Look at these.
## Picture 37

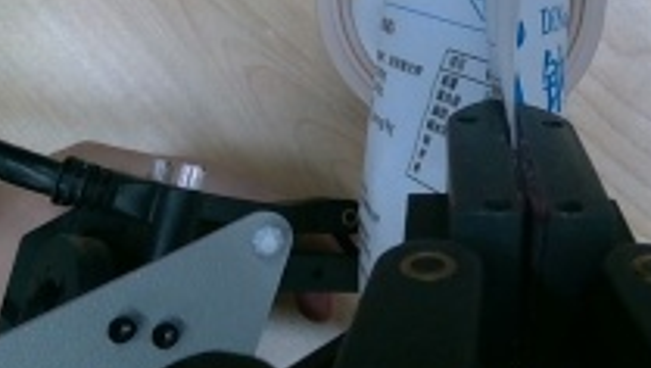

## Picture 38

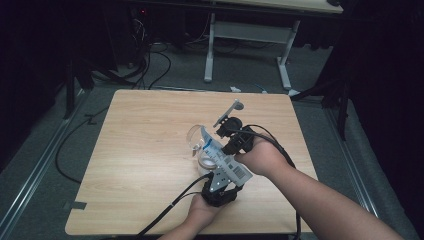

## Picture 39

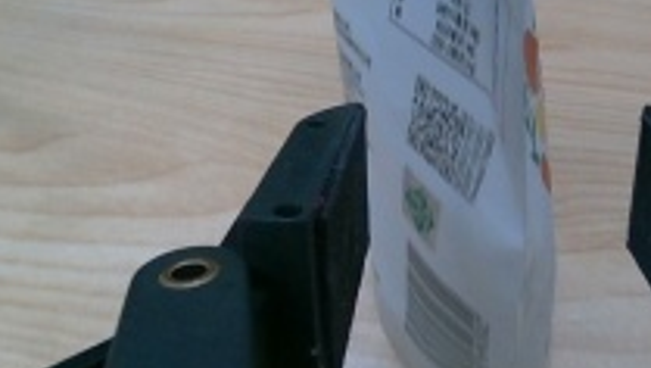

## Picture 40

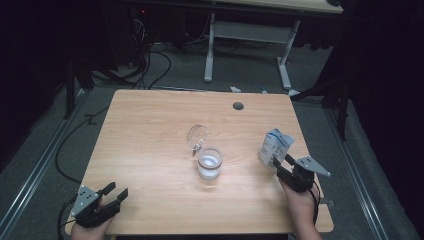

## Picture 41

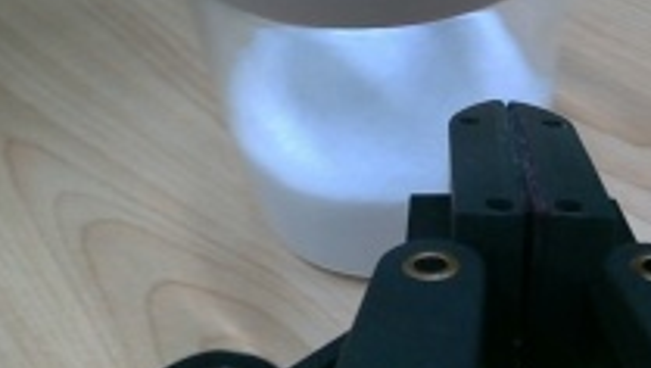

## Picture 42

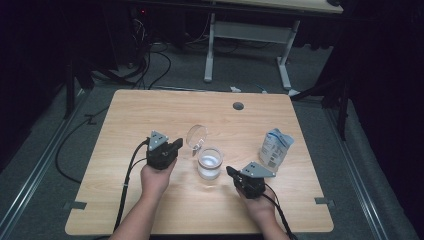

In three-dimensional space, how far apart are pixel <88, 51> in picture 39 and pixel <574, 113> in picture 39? 198 mm
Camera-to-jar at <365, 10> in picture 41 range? 104 mm
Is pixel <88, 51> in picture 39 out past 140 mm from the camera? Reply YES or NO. YES
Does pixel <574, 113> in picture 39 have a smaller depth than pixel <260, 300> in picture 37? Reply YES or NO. NO
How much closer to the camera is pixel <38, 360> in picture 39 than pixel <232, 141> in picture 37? 92 mm
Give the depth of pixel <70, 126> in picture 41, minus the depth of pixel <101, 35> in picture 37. -74 mm
